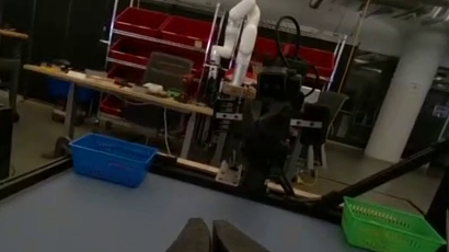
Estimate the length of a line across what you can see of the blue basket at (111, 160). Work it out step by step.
Actual size ≈ 14.2 cm
Edges: (71, 150), (146, 168)
Size in pixels = √((146 - 71)² + (168 - 150)²) = 77 px
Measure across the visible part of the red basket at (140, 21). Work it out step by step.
Actual size ≈ 47.5 cm
Edges: (119, 16), (160, 26)
Size in pixels = √((160 - 119)² + (26 - 16)²) = 42 px
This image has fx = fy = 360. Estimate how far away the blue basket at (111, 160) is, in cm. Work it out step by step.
Distance = focal length · actual size / size in pixels = 360 · 14.2 / 77 = 66.4 cm
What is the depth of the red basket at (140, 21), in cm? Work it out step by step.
Distance = focal length · actual size / size in pixels = 360 · 47.5 / 42 = 407.1 cm
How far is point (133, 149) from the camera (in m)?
0.749
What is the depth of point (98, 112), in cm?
379.8
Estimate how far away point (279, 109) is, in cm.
55.1
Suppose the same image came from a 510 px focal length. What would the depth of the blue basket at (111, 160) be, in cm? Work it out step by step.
Distance = focal length · actual size / size in pixels = 510 · 14.2 / 77 = 94.1 cm
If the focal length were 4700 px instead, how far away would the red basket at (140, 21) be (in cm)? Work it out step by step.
Distance = focal length · actual size / size in pixels = 4700 · 47.5 / 42 = 5315.5 cm
